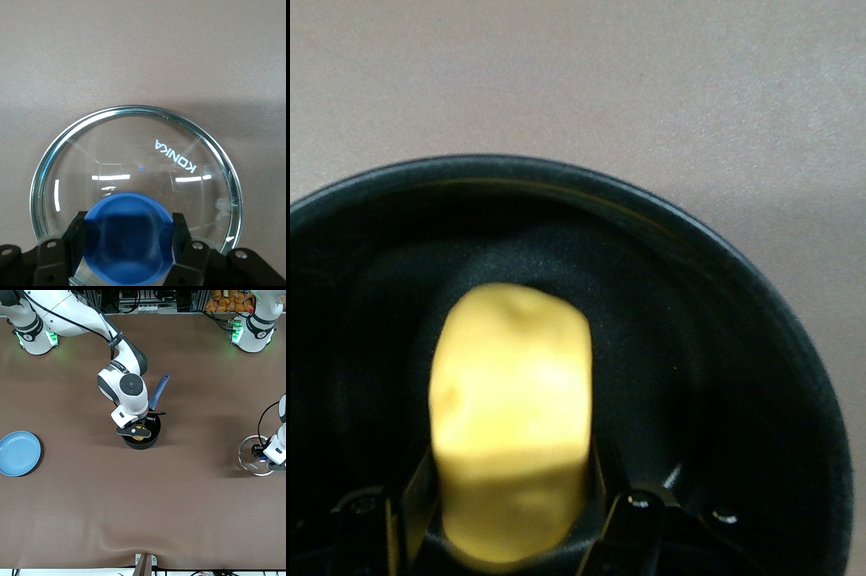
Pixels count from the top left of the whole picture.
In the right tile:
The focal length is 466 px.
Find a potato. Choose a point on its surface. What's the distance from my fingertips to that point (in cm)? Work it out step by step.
Where the fingertips would meet: pixel (513, 459), depth: about 16.4 cm
Potato: pixel (511, 420), depth: about 13.3 cm
Ahead = object depth - fingertip depth = 13.3 - 16.4 = -3.1 cm
Right of the fingertips: about 0.1 cm
Down from the fingertips: about -2.2 cm
Distance = sqrt(ahead^2 + right^2 + down^2) = sqrt((-3.1)^2 + 0.1^2 + (-2.2)^2) = 3.8 cm
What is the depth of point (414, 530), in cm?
12.9
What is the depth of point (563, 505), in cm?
13.9
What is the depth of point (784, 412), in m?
0.12
